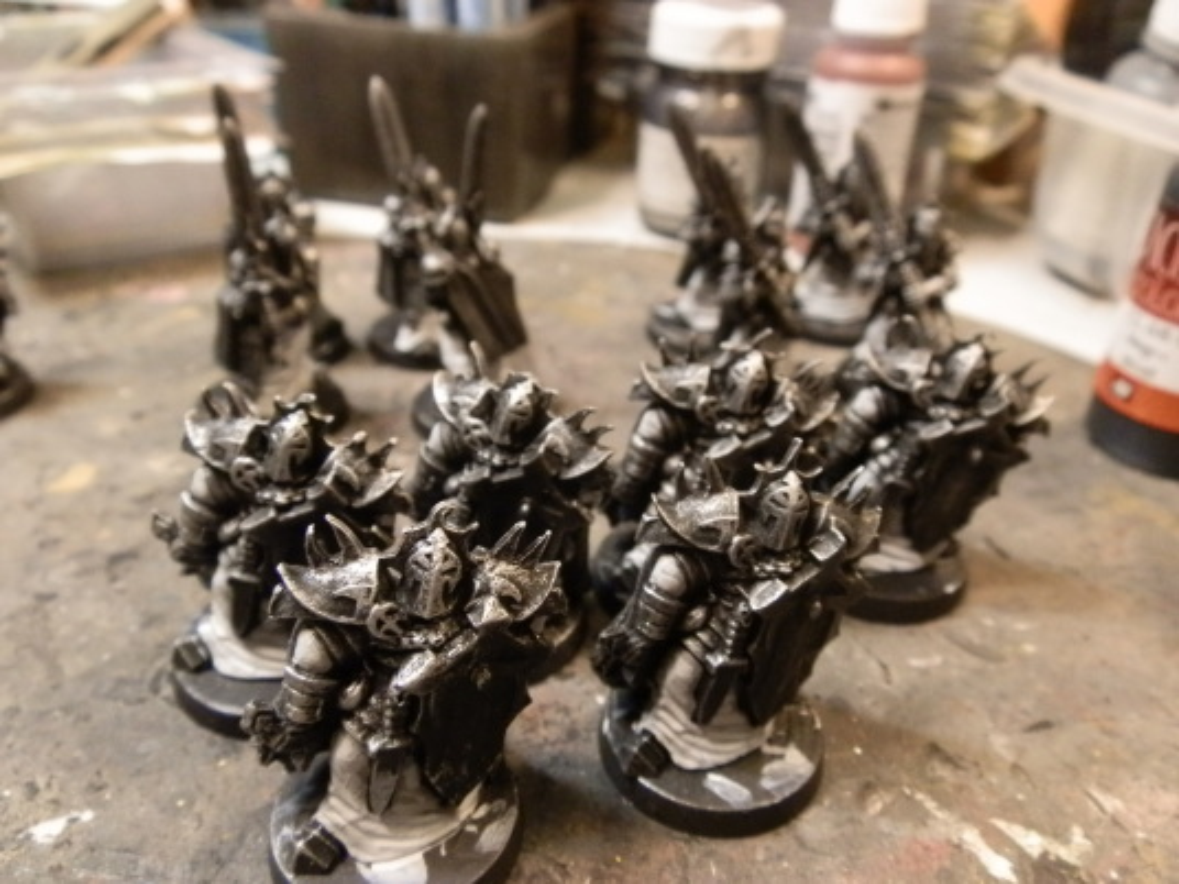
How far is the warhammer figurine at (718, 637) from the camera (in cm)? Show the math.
Endpoints: (793, 440), (701, 835)
Actual span ≈ 4.0 cm
Apparent span = √((793 − 701)² + (835 − 440)²) = 406 px
Focal length ≈ 950 px
Depth = focal length × actual span / apparent span = 950 × 4.0 / 406 = 9.4 cm
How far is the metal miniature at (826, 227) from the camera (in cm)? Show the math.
Endpoints: (794, 110), (812, 338)
Actual span ≈ 4.3 cm
Apparent span = √((812 − 794)² + (338 − 110)²) = 229 px
Depth = focal length × actual span / apparent span = 950 × 4.3 / 229 = 17.8 cm
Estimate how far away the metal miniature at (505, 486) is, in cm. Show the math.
Endpoints: (416, 397), (585, 628)
Actual span ≈ 3.3 cm
Apparent span = √((585 − 416)² + (628 − 397)²) = 286 px
Depth = focal length × actual span / apparent span = 950 × 3.3 / 286 = 11.0 cm
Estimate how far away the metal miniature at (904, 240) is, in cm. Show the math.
Endpoints: (861, 133), (876, 348)
Actual span ≈ 3.5 cm
Apparent span = √((876 − 861)² + (348 − 133)²) = 216 px
Depth = focal length × actual span / apparent span = 950 × 3.5 / 216 = 15.4 cm
